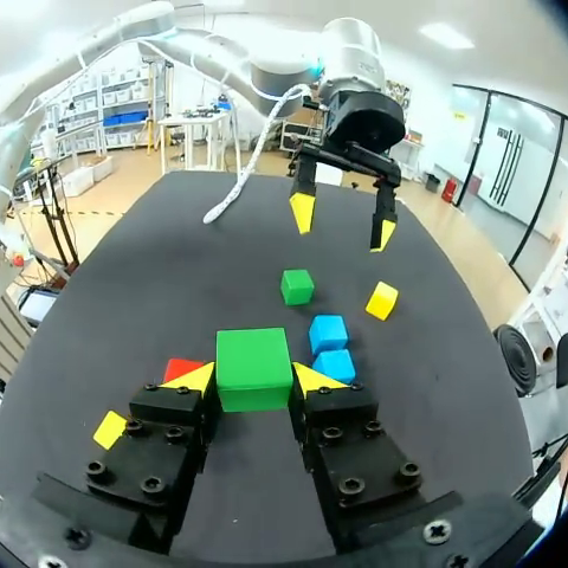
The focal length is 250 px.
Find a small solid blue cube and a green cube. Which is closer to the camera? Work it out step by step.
Small solid blue cube: pixel (333, 363), depth ≈ 21.1 cm
Green cube: pixel (253, 372), depth ≈ 9.3 cm
Compare the depths: 9.3 < 21.1
Closer: green cube
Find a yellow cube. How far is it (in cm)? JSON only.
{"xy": [382, 301], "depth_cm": 28.6}
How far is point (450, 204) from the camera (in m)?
3.403
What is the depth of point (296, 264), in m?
0.361
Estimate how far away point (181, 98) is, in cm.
326.9
